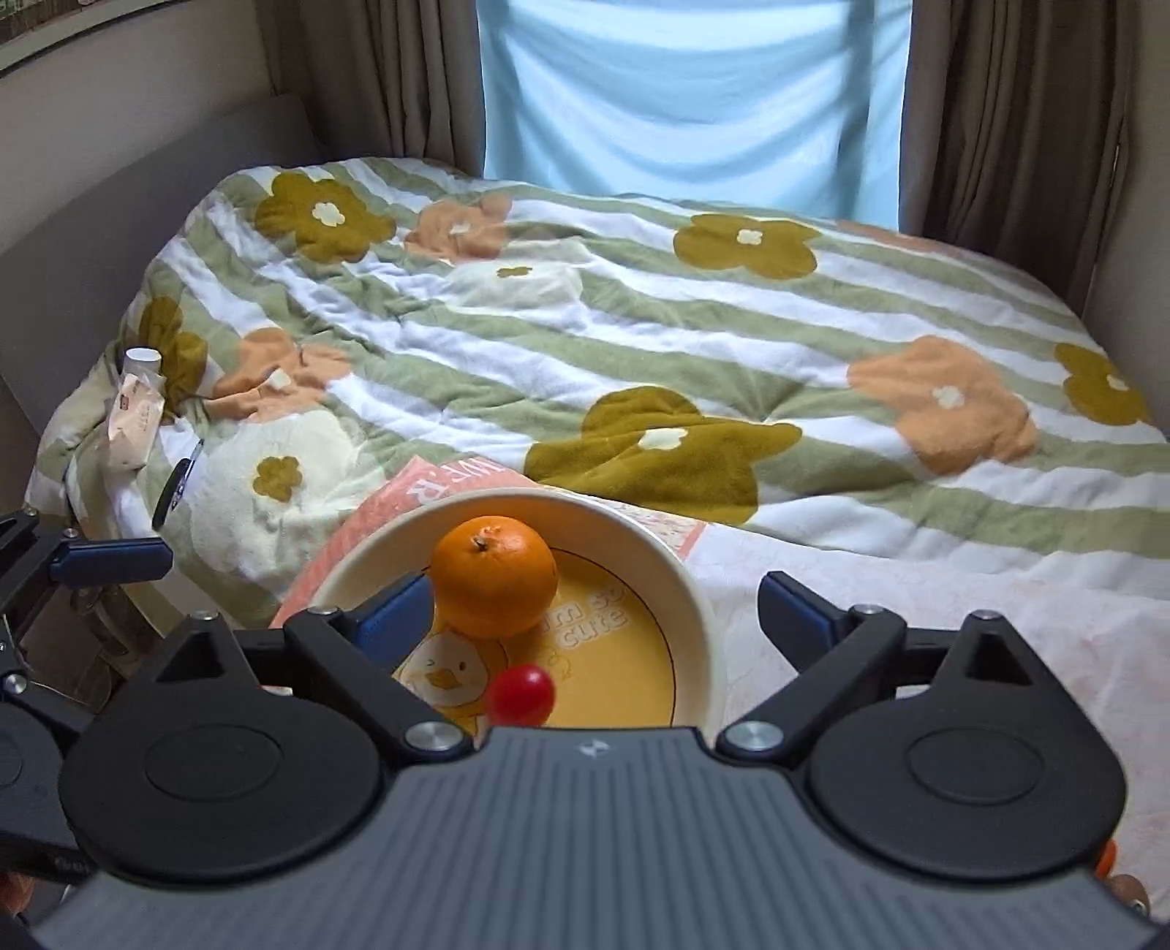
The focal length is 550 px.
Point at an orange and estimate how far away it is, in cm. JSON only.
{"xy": [492, 576], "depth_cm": 23.3}
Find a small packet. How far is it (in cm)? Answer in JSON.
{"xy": [136, 421], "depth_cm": 64.0}
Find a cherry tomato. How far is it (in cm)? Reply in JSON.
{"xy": [521, 695], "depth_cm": 19.7}
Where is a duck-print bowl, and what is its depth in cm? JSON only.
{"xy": [706, 622], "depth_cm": 22.6}
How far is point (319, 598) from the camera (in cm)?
23.3
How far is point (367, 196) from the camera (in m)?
1.107
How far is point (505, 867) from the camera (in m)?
0.038
